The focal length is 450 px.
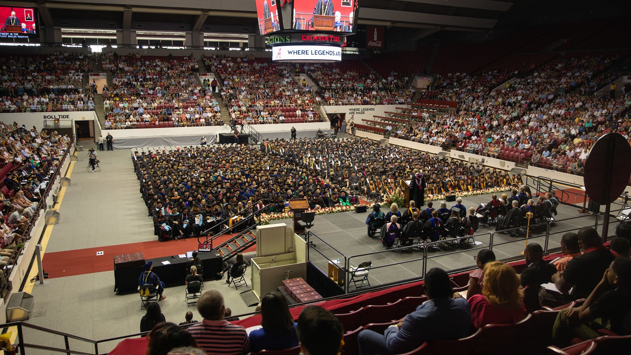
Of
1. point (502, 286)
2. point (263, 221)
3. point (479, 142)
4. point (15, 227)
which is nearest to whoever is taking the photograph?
point (502, 286)

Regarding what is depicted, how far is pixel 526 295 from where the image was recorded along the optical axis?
16.7 ft

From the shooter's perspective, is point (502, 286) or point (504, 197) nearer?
point (502, 286)

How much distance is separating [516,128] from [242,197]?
20158mm

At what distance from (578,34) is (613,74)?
882 centimetres

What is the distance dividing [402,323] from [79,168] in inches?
1038

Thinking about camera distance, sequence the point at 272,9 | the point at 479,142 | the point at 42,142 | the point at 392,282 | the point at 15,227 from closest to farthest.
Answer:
the point at 392,282
the point at 15,227
the point at 272,9
the point at 42,142
the point at 479,142

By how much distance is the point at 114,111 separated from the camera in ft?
113

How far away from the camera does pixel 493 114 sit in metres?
33.1

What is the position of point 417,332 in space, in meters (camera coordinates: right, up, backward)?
(0.88, -1.33, -3.84)

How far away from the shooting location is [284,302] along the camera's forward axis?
12.9 feet

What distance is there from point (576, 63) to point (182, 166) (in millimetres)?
28959

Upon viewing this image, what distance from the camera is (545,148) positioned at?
2539 cm

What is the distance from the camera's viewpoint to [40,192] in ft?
56.7

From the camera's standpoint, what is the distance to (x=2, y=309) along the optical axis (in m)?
9.11

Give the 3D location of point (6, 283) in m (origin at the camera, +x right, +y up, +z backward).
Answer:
(-6.45, -2.21, -9.41)

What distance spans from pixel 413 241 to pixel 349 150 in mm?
16333

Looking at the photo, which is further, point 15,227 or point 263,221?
point 263,221

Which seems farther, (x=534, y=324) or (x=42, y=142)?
(x=42, y=142)

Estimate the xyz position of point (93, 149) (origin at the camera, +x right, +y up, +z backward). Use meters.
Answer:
(-14.19, 1.78, -28.90)

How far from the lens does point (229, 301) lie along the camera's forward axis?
37.9 feet

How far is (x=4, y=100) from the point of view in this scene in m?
31.2

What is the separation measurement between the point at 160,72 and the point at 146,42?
5643 millimetres
